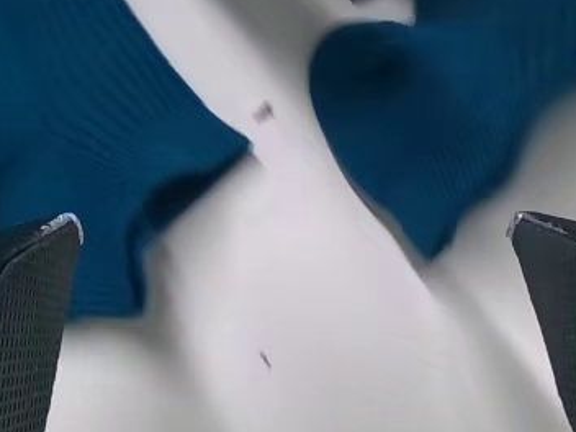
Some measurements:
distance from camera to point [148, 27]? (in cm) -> ~18.9 cm.
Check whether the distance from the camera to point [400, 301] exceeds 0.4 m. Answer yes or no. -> No.
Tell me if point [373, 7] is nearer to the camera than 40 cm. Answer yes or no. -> Yes.
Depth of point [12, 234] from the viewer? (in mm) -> ~87 mm.
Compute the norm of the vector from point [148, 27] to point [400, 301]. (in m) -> ~0.108 m.
